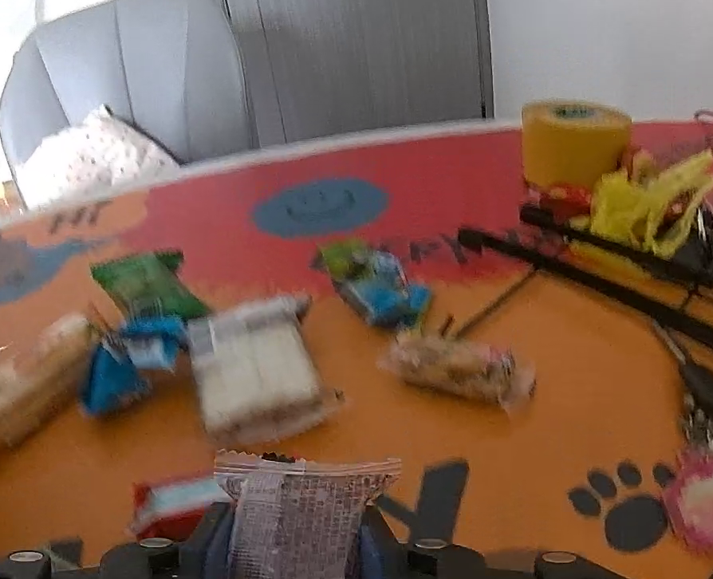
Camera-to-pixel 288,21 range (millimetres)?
1757 mm.

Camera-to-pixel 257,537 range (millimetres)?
112 mm.

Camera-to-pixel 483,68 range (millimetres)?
1890 mm.

